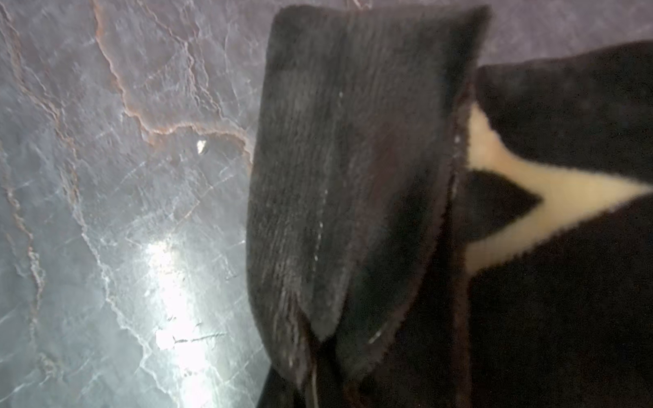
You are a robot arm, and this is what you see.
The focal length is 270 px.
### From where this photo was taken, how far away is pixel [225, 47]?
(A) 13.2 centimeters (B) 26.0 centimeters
A

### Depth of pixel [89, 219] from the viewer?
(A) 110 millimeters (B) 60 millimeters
A

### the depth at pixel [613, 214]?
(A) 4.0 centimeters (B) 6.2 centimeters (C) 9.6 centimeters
C

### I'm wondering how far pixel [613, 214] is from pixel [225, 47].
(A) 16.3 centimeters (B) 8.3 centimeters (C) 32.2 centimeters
A

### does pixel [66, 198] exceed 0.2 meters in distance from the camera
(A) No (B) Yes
A

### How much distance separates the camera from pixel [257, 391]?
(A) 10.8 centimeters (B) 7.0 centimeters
A

